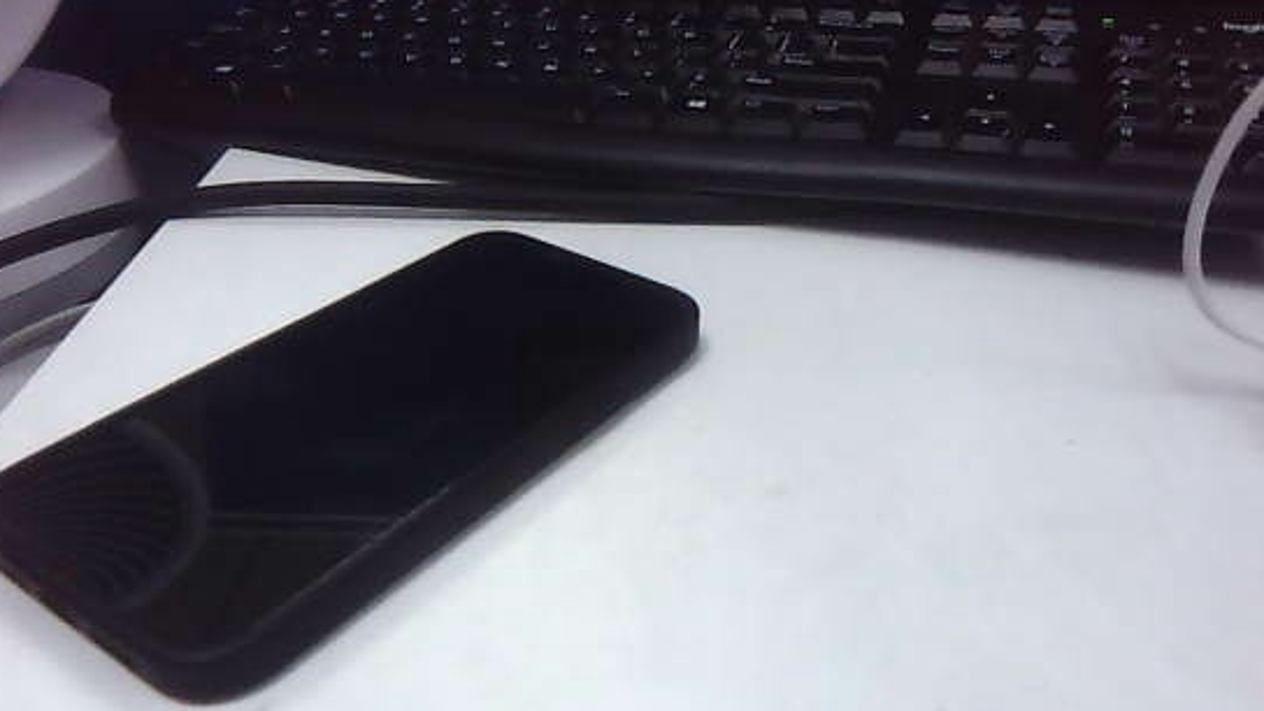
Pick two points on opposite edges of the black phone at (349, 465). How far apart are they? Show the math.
Real size ≈ 16.7 cm
Opposite edges: (59, 614), (684, 295)
Size in pixels = √((684 - 59)² + (614 - 295)²) = 702 px
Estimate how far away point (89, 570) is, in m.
0.201
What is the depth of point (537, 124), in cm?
36.0
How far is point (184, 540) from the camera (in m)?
0.208
